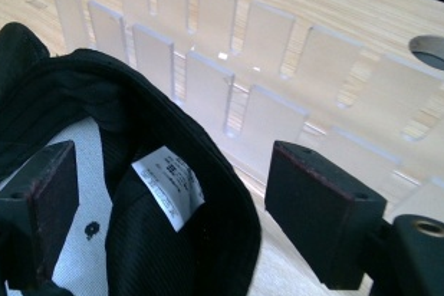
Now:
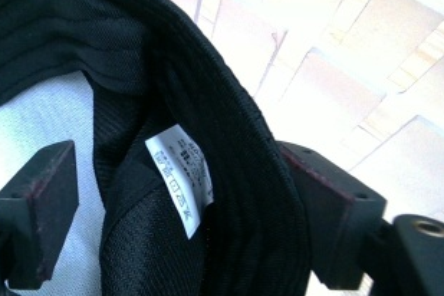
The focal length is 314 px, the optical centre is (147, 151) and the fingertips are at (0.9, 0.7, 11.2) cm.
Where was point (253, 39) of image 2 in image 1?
[213, 82]
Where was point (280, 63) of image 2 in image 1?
[235, 98]
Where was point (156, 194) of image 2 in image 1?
[144, 199]
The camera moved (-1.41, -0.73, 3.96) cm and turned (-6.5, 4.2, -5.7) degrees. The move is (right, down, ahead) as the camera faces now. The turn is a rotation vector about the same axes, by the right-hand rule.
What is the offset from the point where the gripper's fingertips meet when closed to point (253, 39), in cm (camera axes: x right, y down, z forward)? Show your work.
Same point in image 1: (213, 82)
Lens distortion: small
Corrected for the turn = (213, 82) rotated by (6.5, -4.2, 5.7) degrees = (199, 51)
Shift in x = 199 - 253 = -54 px
Pixels from centre = 199 - 147 = 52 px
Depth = (focal length * move right - pixels from centre * move ahead) / shift = (314 * (-1.41) - 52 * 3.96) / (-54) = (-442.74 - 205.92) / (-54) = -648.66 / (-54) = 12.0 cm
Right of the camera = (x - centre x) * depth / focal length = (253 - 147) * 12.0 / 314 = 4.1 cm
Down from the camera = (y - centre y) * depth / focal length = (39 - 151) * 12.0 / 314 = -4.3 cm
Offset = (right, down, depth) - fingertips = (4.1, -4.3, 12.0) - (0.9, 0.7, 11.2) = (3.2, -5.0, 0.8) cm
Would the fingertips close on that exact spot? no
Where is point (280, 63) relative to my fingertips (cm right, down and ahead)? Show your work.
Same point in image 1: (235, 98)
Lens distortion: small
Corrected for the turn = (235, 98) rotated by (6.5, -4.2, 5.7) degrees = (219, 70)
Shift in x = 219 - 280 = -61 px
Pixels from centre = 219 - 147 = 72 px
Depth = (focal length * move right - pixels from centre * move ahead) / shift = (314 * (-1.41) - 72 * 3.96) / (-61) = (-442.74 - 285.12) / (-61) = -727.86 / (-61) = 11.9 cm
Right of the camera = (x - centre x) * depth / focal length = (280 - 147) * 11.9 / 314 = 5.0 cm
Down from the camera = (y - centre y) * depth / focal length = (63 - 151) * 11.9 / 314 = -3.3 cm
Offset = (right, down, depth) - fingertips = (5.0, -3.3, 11.9) - (0.9, 0.7, 11.2) = (4.1, -4.0, 0.7) cm
Would the fingertips close on that exact spot? no
